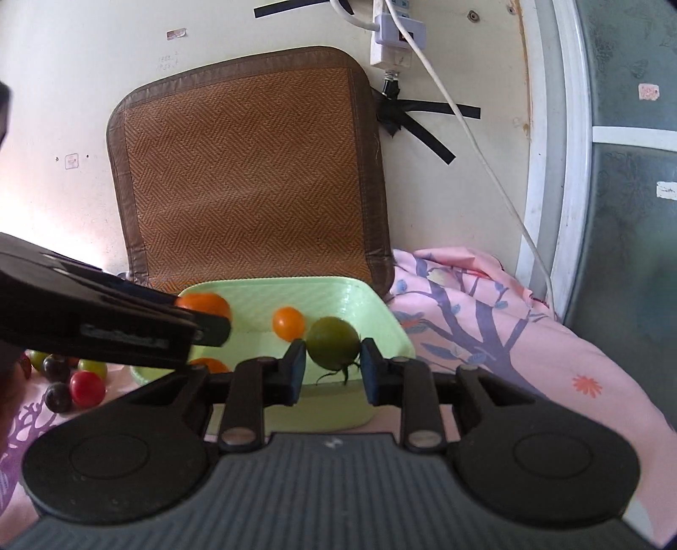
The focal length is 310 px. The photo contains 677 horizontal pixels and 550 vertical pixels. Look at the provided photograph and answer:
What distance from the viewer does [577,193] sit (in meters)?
0.335

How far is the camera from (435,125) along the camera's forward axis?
1.336 feet

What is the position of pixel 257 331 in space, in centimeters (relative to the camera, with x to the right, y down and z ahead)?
(-7.3, 6.0, 30.3)

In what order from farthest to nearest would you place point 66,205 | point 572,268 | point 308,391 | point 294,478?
point 66,205
point 572,268
point 308,391
point 294,478

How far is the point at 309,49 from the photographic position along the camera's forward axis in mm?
346

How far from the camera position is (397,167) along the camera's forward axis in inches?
16.63

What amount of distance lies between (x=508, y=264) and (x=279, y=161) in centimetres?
40.8

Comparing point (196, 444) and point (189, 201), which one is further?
point (189, 201)

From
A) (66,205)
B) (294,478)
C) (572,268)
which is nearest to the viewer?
(294,478)

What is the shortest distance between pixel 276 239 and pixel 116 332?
343 mm

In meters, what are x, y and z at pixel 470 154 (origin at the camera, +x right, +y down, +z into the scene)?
(0.213, -0.178, 0.424)

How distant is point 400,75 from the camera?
377 mm

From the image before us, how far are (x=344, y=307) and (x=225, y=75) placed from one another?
0.336 metres

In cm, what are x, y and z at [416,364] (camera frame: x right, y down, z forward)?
(2.7, 2.9, 9.5)

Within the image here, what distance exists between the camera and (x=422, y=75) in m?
0.379

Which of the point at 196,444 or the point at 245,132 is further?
the point at 245,132

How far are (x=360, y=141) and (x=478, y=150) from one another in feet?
0.507

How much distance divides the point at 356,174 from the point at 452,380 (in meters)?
0.349

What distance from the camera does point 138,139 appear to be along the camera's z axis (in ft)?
1.188

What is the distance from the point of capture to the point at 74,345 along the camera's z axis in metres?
0.071

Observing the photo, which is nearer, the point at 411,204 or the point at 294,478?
the point at 294,478

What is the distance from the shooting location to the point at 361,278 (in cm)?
41.9

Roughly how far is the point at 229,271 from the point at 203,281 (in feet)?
0.134
